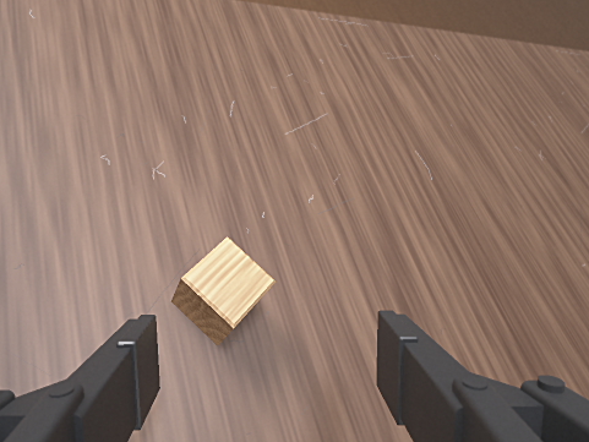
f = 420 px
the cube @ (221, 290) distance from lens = 16.2 centimeters
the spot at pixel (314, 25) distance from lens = 34.0 centimeters
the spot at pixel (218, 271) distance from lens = 16.6 centimeters
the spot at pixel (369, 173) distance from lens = 27.5 centimeters
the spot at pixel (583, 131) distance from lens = 42.5 centimeters
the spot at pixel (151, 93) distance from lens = 23.7 centimeters
